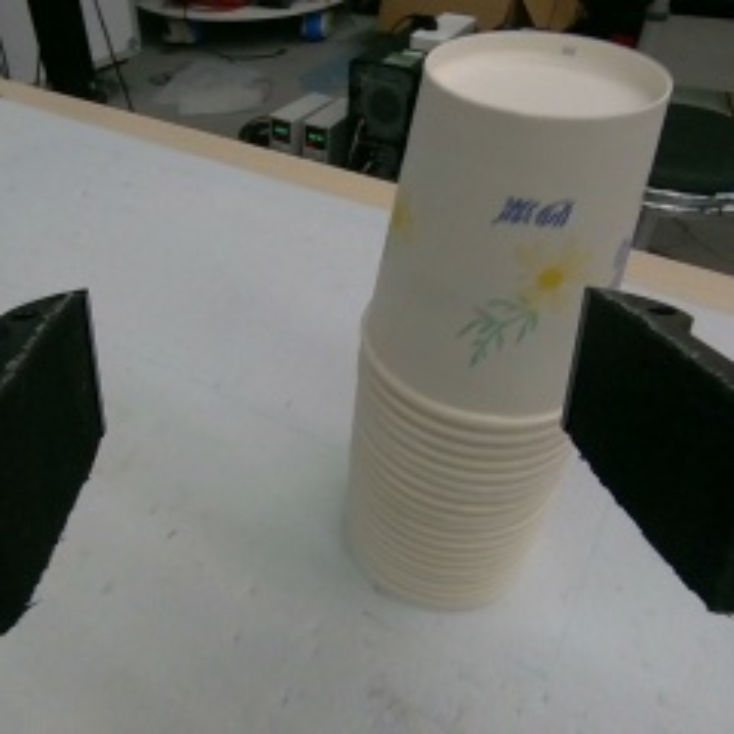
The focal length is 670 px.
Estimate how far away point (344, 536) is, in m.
0.266
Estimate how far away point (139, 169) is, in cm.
51.7
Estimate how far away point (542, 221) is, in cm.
14.4
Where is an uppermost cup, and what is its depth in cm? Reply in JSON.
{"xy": [539, 102], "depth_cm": 13.9}
